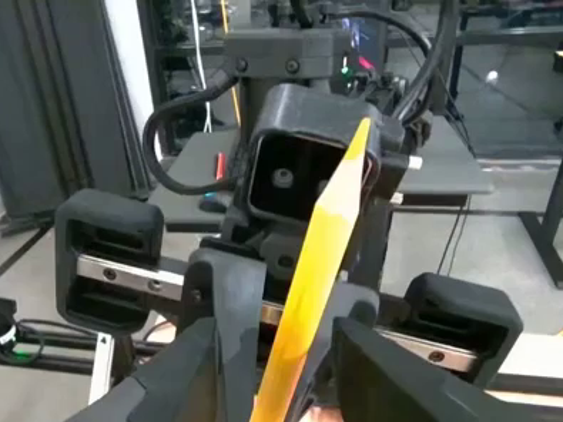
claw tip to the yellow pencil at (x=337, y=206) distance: 3.3 centimetres
